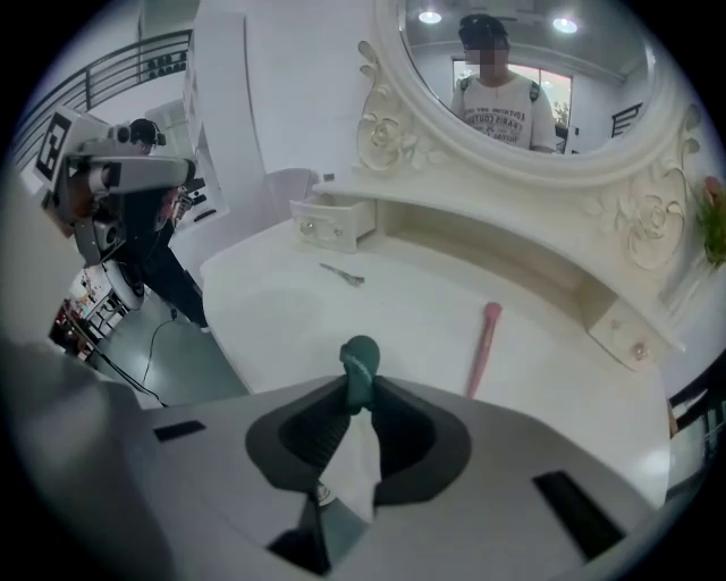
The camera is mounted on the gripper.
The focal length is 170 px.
(1) Please report the distance between the lens and the pink makeup stick near (486, 343). Report lengths in meters. Just the number.
Solution: 0.149
(2) Farther one, the small drawer near (331, 220) or the spot at pixel (229, 347)?
Solution: small drawer near (331, 220)
(3) Taking depth into account, what's the distance between the small drawer near (331, 220) and the spot at pixel (492, 220)? Report lengths in meters. Just the number.
Solution: 0.230
(4) So how far is the pink makeup stick near (486, 343) from the spot at pixel (346, 233)? Report lengths in meters. Just the number.
Solution: 0.240
(5) Tell me how far into the scene the spot at pixel (319, 285) sits, measured from the camera. Report lengths in meters. Just the number.
Solution: 0.231
(6) For this image, is the spot at pixel (495, 228) less than 0.1 m away from the camera? Return a boolean.
Solution: false
(7) At what distance from the camera does the spot at pixel (272, 358) appear? Report lengths in meters. Just the number.
Solution: 0.153
(8) How far into the scene is the spot at pixel (346, 233), counting from the camera? Report lengths in meters. Just the number.
Solution: 0.263
